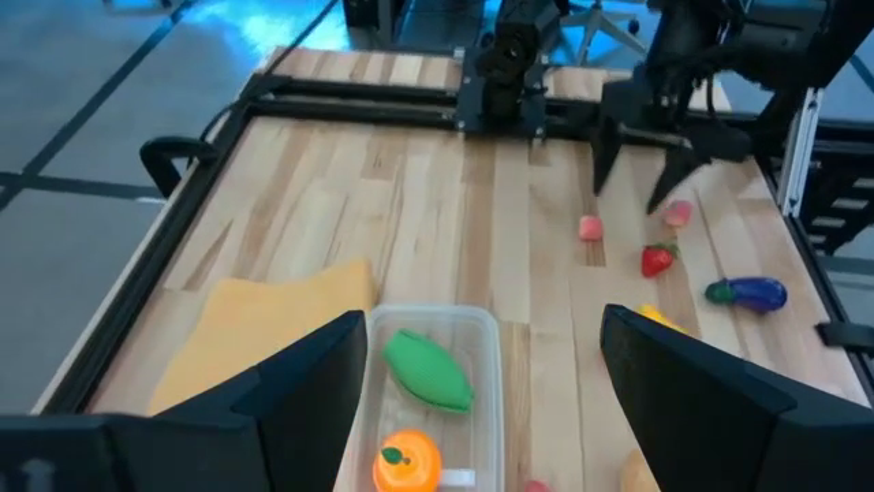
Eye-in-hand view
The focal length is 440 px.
Q1. The strawberry at [660, 253] is the target. Which way does the orange fruit at [407, 463] have to move in the image to reach it, right or left?
A1. Right.

Q2. Given the orange fruit at [407, 463], is the strawberry at [660, 253] down or up from it in the picture?
A2. Up.

